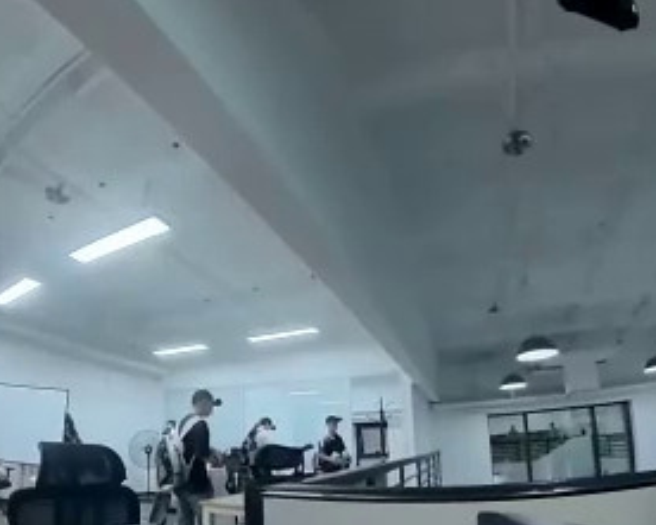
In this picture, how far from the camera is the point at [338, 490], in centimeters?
Approx. 100.7 cm.
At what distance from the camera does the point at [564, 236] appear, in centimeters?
Approx. 407.3 cm.
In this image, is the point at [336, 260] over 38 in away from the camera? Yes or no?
Yes.
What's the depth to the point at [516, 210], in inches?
Approx. 149.2 in.
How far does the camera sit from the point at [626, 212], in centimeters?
Approx. 361.1 cm.
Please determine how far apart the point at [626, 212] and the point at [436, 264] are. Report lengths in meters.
Approx. 2.445 m.
